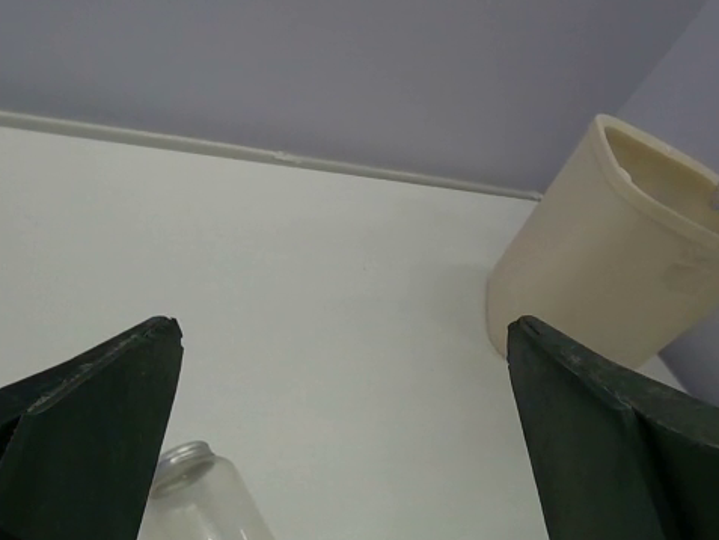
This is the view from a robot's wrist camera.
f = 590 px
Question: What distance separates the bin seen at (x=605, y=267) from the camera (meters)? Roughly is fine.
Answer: about 0.60 meters

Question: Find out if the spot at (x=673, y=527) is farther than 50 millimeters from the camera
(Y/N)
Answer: Y

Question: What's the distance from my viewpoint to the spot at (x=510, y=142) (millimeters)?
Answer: about 987 millimeters

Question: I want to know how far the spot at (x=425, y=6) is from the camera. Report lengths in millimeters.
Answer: about 753 millimeters

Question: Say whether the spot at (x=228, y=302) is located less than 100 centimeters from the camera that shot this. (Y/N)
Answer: Y

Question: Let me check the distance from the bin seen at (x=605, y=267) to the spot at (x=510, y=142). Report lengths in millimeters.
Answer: about 443 millimeters

